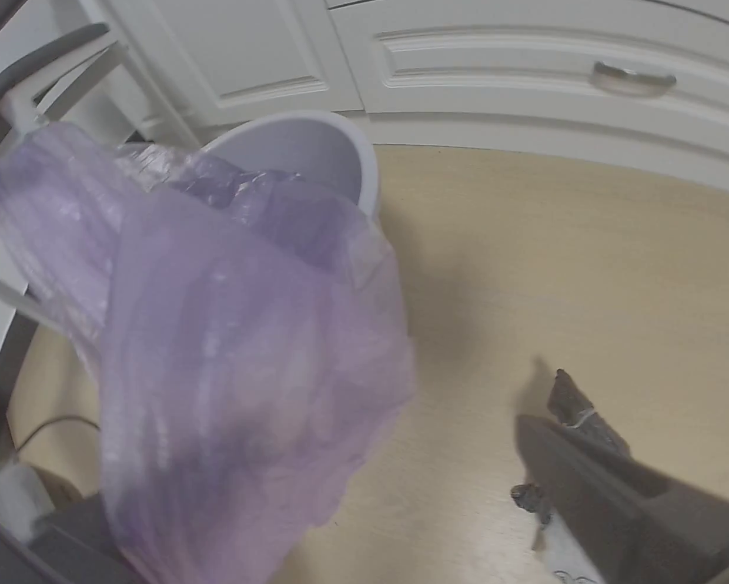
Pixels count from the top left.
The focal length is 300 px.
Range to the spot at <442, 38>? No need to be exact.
31 centimeters

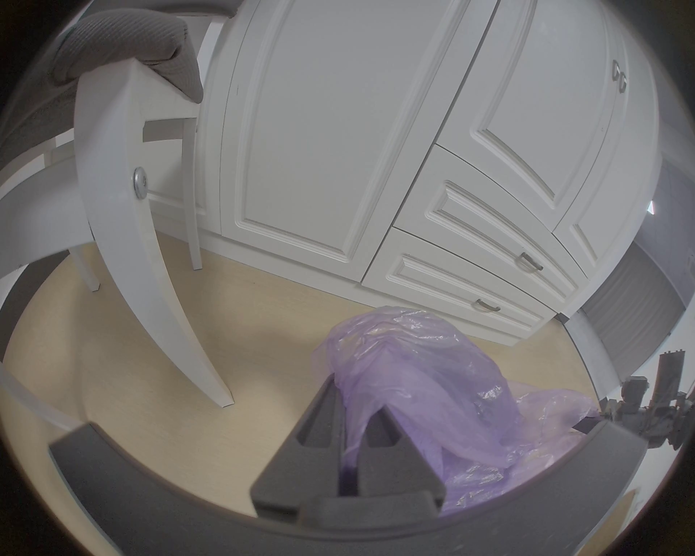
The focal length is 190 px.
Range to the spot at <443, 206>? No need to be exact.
34 centimeters

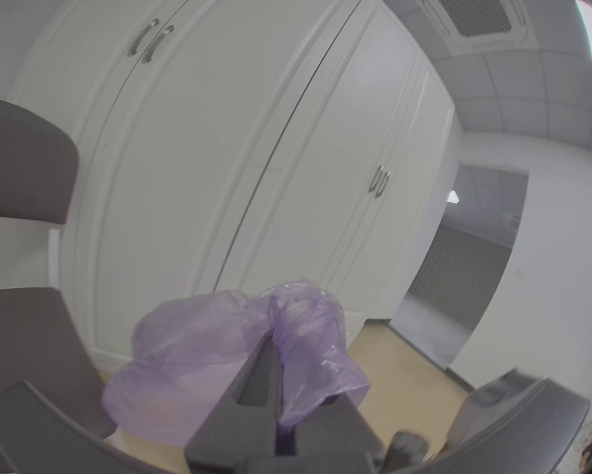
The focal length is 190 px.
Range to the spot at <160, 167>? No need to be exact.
35 centimeters

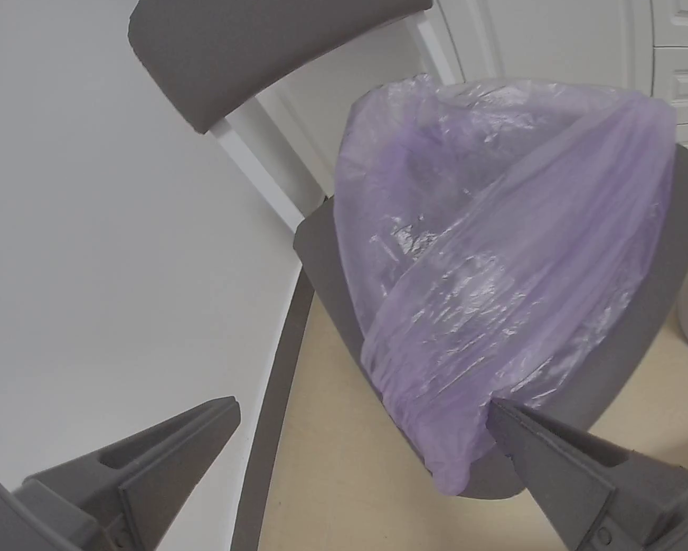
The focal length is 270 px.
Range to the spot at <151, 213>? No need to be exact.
52 centimeters

